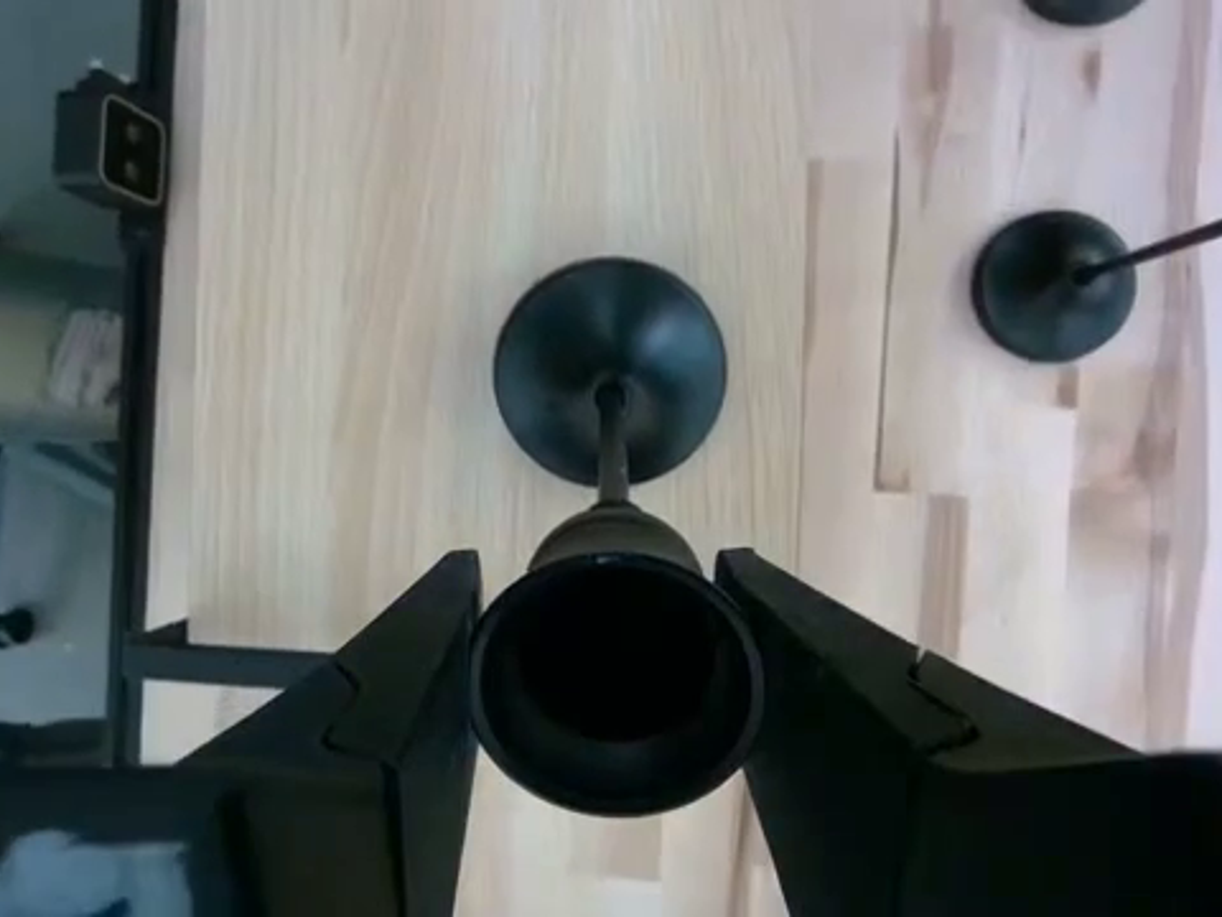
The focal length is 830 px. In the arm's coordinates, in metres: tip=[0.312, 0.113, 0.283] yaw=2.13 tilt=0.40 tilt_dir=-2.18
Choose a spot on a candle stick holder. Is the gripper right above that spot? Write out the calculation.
Candle stick holder: at (609, 668)
Spot straight below the gripper: (615, 596)
Offset right in the image ~ -0.001 m
Offset up in the image ~ -0.007 m
Image right, in the arm's axes = (cos(yaw), sin(yaw)) = (cos(2.13), sin(2.13)) = (-0.531, 0.848)
Image up, in the arm's axes = (-sin(yaw), cos(yaw)) = (-0.848, -0.531)
Move = offset right * image right + offset up * image up = -0.001 * (-0.531, 0.848) + (-0.007) * (-0.848, -0.531) = (0.006, 0.003) m
Target = tip + move = (0.312, 0.113) + (0.006, 0.003) = (0.318, 0.116) m
Length of the move = sqrt(0.006**2 + 0.003**2) = 0.007 m
Lined up (within 0.02 m)? 0.007 < 0.02, so yes
